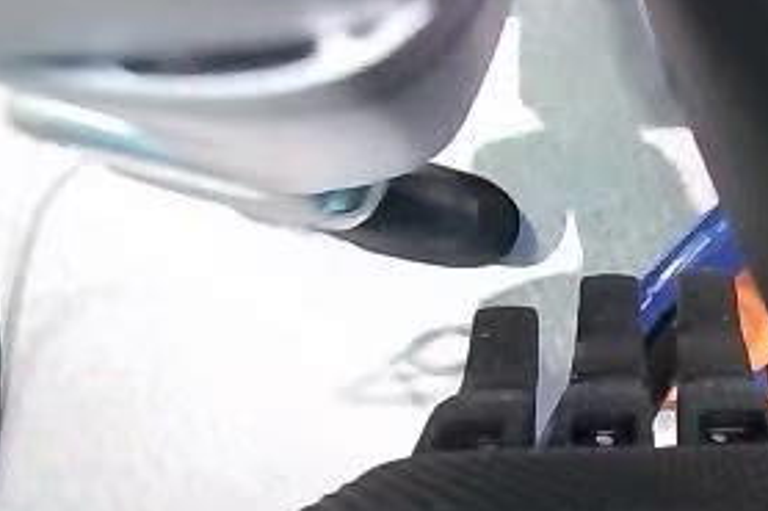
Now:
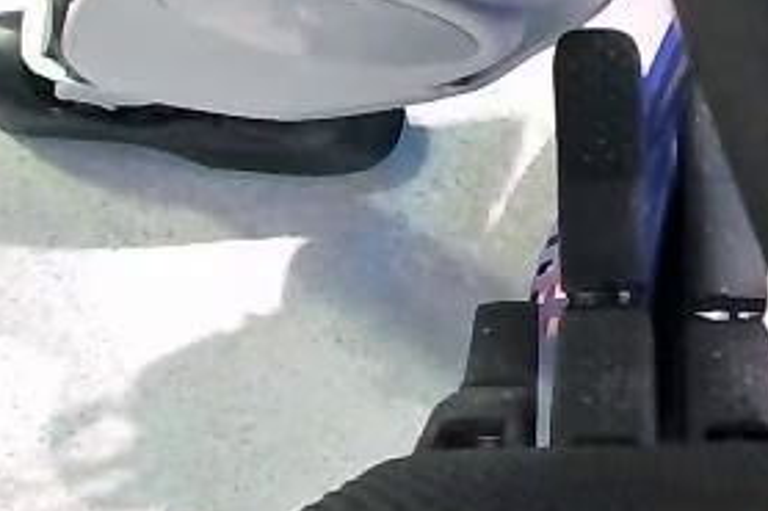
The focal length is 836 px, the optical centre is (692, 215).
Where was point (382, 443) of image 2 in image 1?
hidden
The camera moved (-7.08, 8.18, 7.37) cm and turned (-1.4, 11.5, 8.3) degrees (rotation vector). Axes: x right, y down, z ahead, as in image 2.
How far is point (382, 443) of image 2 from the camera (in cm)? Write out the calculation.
In image 1: hidden, so can't triangulate
Estimated depth ~ 47.2 cm
